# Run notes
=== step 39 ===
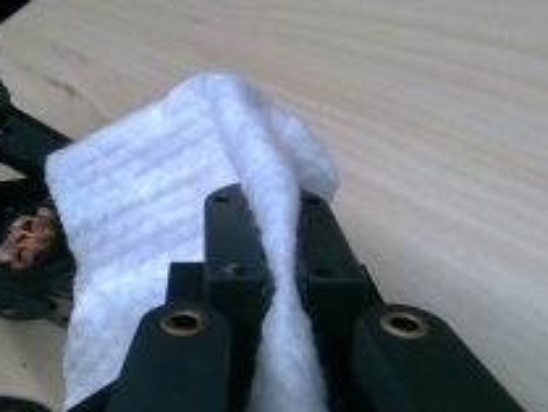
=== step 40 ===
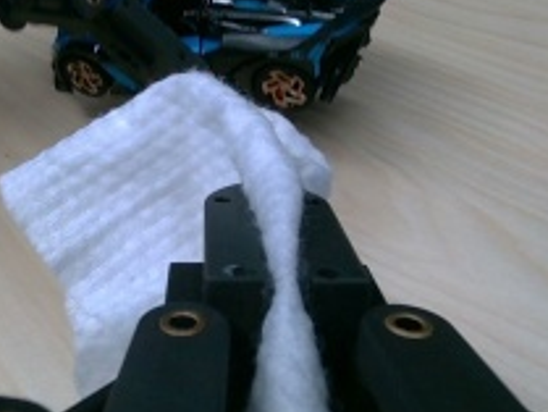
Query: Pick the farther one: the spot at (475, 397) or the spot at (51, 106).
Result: the spot at (51, 106)
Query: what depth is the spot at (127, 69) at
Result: 20.7 centimetres
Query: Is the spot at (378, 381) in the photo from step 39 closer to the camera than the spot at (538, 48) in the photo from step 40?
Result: yes
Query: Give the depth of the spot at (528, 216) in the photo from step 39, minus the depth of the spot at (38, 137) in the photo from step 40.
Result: -9.4 centimetres
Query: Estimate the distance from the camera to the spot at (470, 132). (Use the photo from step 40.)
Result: 23.0 centimetres
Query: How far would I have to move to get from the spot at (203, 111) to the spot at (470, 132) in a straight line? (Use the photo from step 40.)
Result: 14.1 centimetres
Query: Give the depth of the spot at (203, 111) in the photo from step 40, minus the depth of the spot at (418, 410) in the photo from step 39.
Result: 6.4 centimetres
